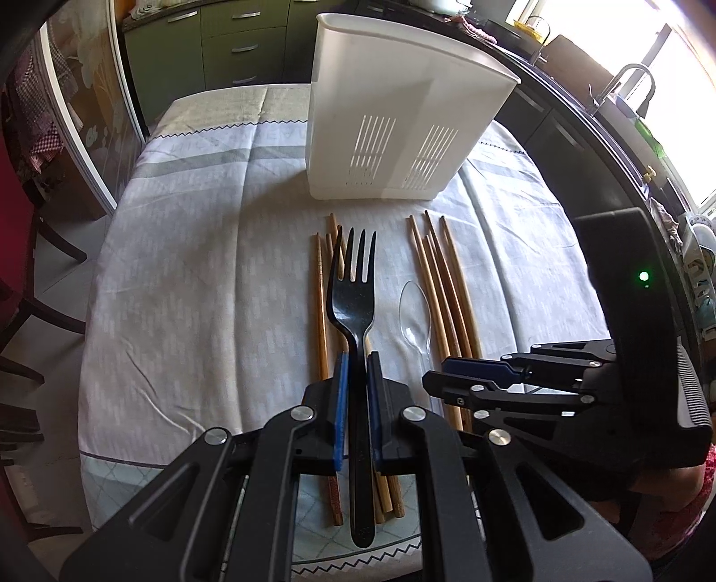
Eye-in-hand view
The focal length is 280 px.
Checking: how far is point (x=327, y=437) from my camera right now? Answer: 0.073 m
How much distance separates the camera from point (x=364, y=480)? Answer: 0.076 m
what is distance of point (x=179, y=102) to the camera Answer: 0.275 m
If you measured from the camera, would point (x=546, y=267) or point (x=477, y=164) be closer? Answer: point (x=546, y=267)
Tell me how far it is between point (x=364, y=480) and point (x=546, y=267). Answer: 0.324 m
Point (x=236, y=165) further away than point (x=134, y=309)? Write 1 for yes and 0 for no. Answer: 1
